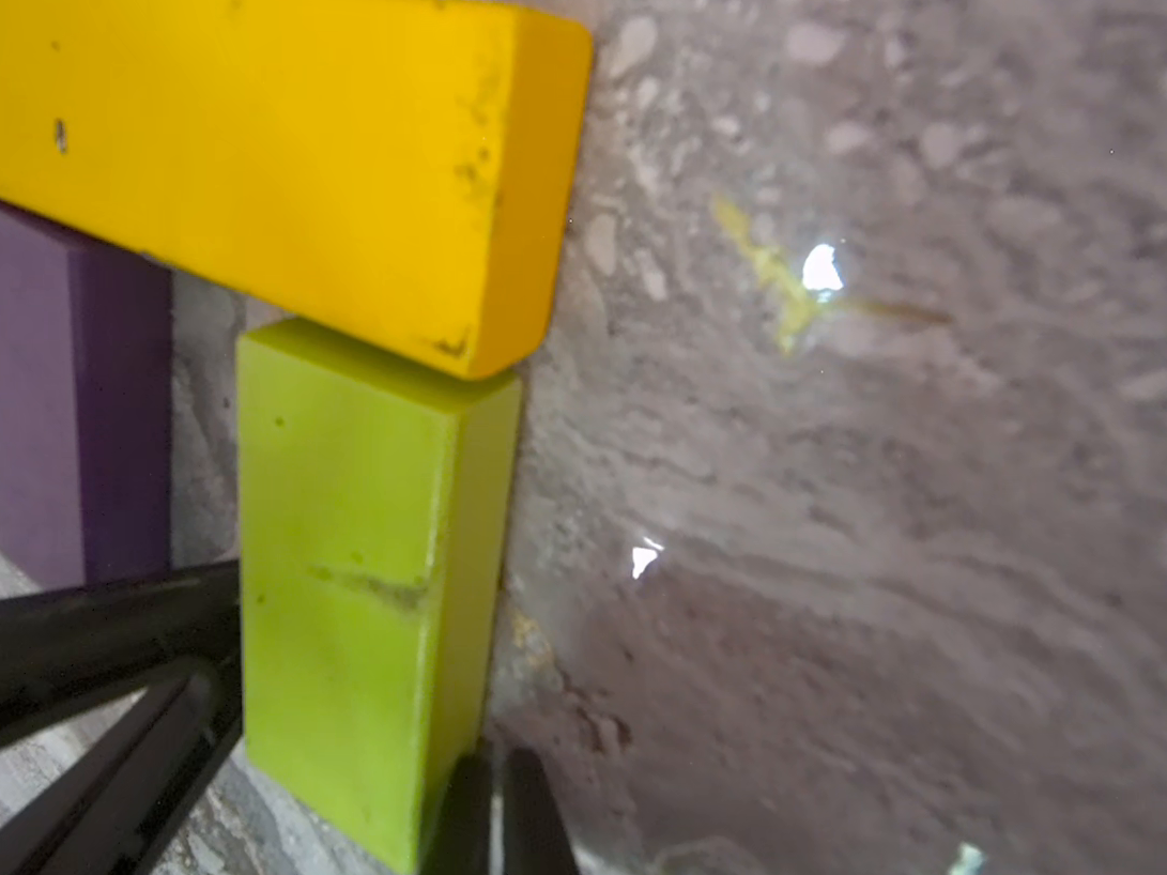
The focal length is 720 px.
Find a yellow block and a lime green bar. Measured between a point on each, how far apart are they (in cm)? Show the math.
Yellow block: pixel (321, 142), depth ≈ 6.7 cm
Lime green bar: pixel (378, 449), depth ≈ 7.4 cm
Offset in the image plane ≈ 2.7 cm
Depth offset = 7.4 - 6.7 = 0.7 cm
Distance = √(offset in the image plane² + depth offset²) = √(2.7² + 0.7²) = 2.8 cm
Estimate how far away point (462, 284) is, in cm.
6.3
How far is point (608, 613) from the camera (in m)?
0.083
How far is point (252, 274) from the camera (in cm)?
7.6
